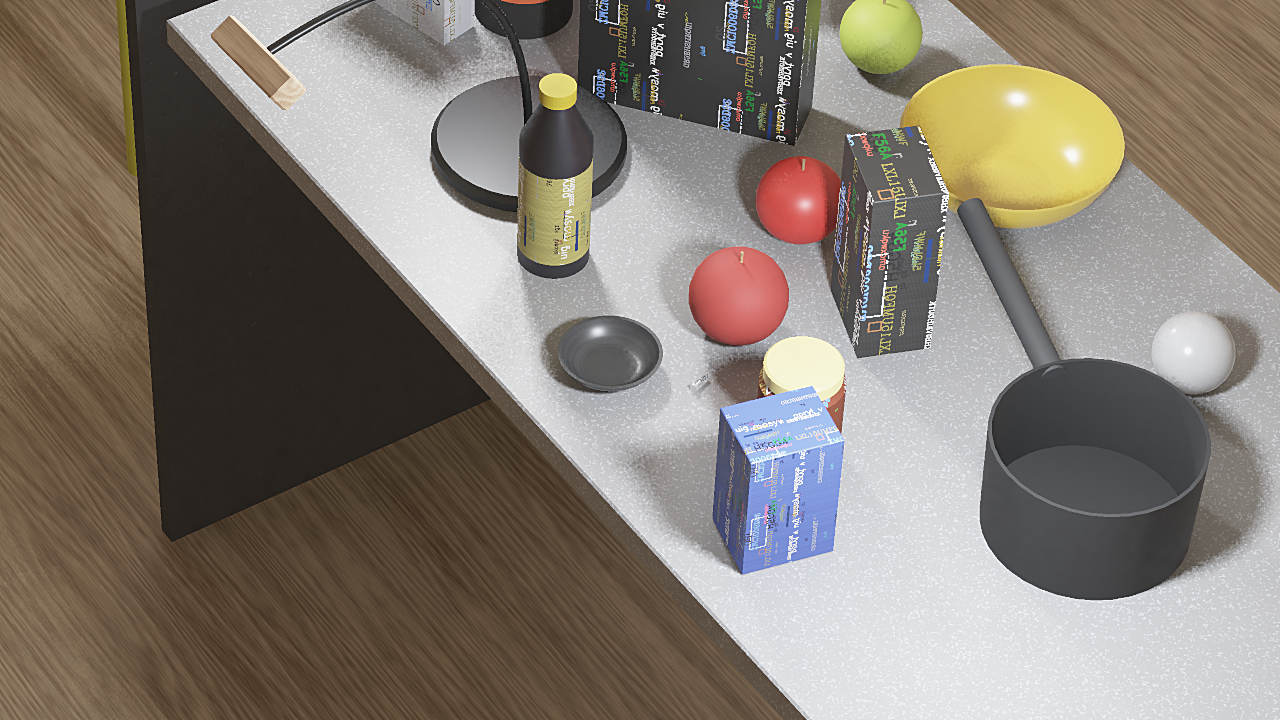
**How much is the width of the bottle at (x=555, y=183) in m?**
0.06 metres

**If you measured the box at (x=777, y=479) with a tape, what would you get along its longest side in m?**
0.14 metres

**Quick one: is the box at (x=777, y=479) under 0.2 metres wide? Return a boolean.**
true

**How much distance separates the camera from the bowl at (x=1018, y=141) in m?**
3.38 metres

